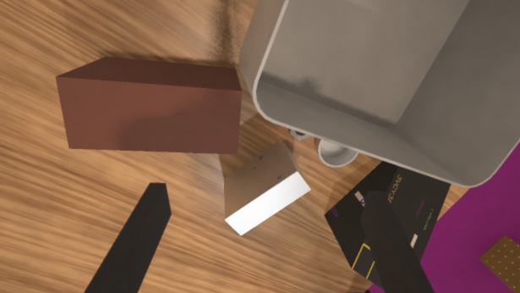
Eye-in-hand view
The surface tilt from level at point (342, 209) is 90 degrees.
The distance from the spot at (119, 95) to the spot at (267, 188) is 5.9in.
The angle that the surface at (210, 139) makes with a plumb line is 90 degrees.
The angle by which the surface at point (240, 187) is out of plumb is 0 degrees.
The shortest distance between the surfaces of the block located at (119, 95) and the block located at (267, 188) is 2.2in.
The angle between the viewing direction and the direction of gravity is 25 degrees.
